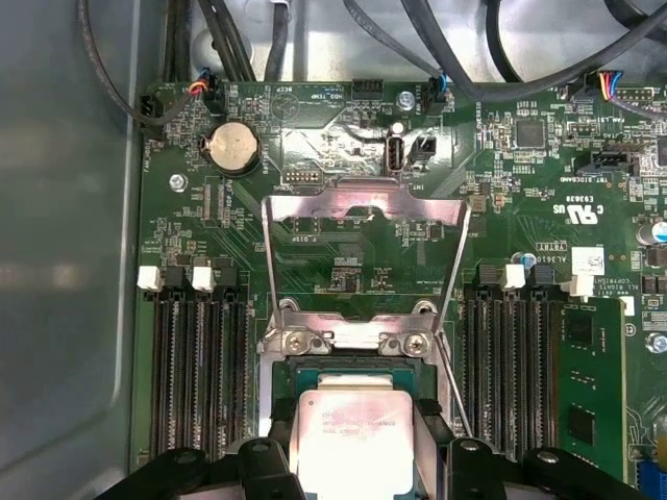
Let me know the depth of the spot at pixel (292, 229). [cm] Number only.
17.0
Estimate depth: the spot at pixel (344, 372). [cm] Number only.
16.1
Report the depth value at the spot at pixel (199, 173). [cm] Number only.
17.3
